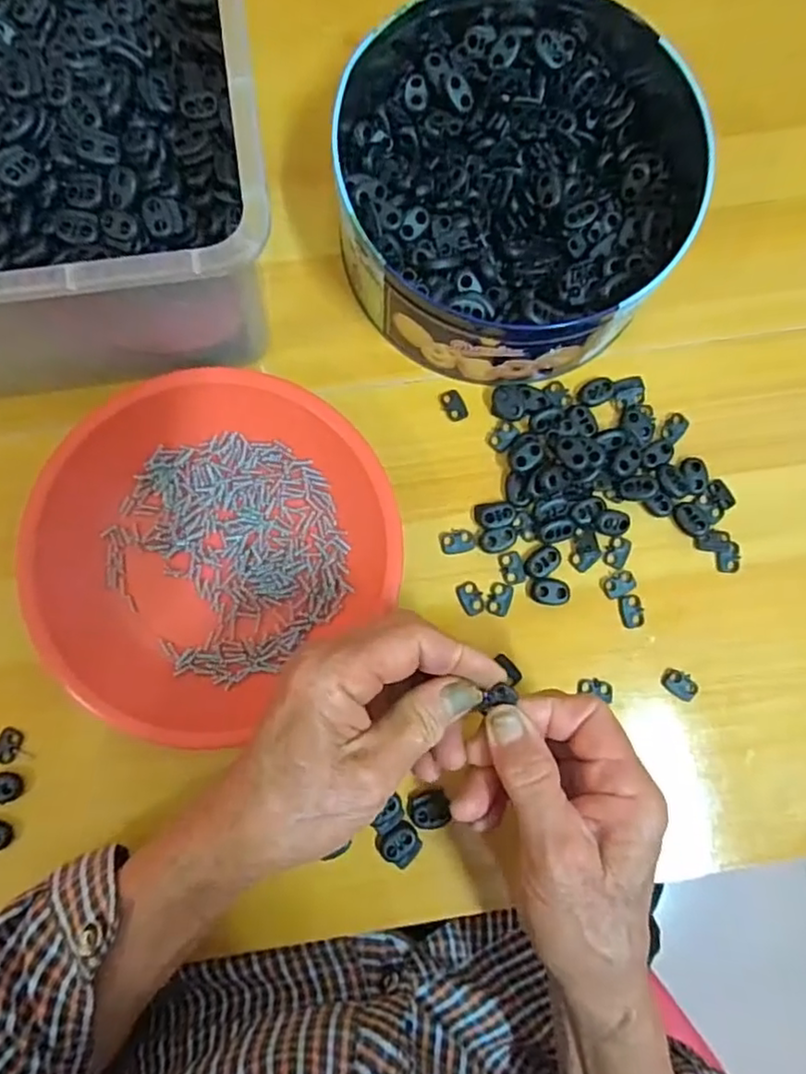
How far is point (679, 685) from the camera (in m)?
0.351
